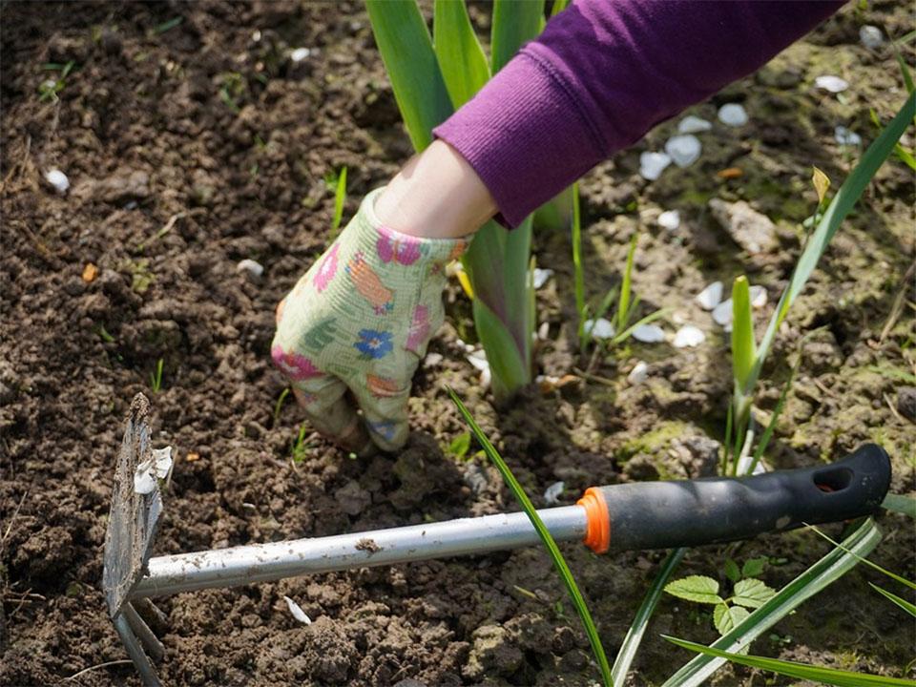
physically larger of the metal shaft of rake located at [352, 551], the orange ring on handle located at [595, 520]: the metal shaft of rake
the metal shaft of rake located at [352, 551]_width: 0.6in
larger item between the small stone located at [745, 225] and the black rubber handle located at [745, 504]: the black rubber handle
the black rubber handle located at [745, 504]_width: 1.2in
